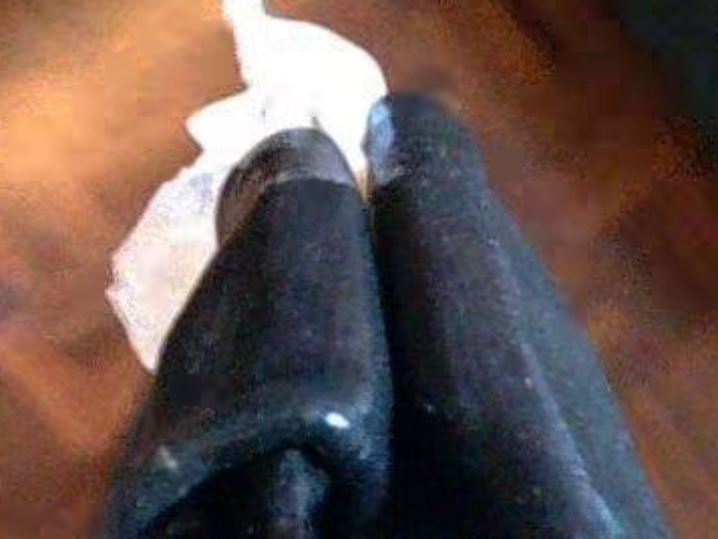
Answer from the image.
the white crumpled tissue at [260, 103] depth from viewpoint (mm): 110
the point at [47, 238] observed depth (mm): 643
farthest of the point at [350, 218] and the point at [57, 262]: point at [57, 262]
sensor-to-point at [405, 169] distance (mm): 76
